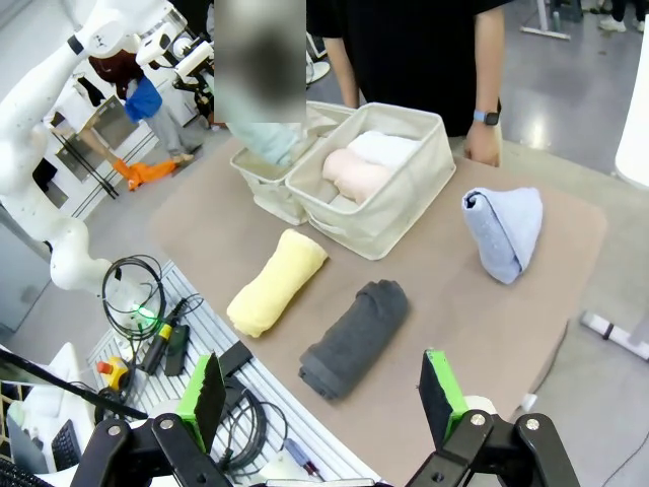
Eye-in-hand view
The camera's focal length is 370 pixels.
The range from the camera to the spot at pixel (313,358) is 535 mm.
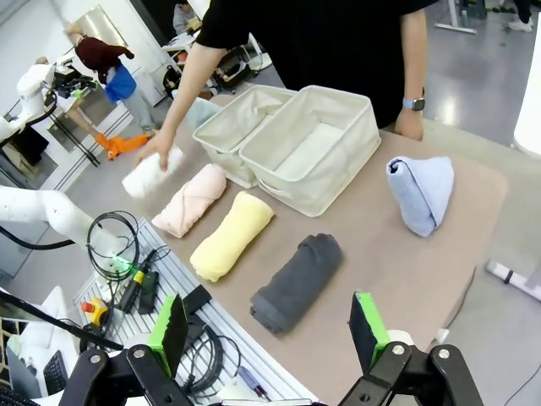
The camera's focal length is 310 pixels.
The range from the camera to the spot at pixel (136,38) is 3575 mm.
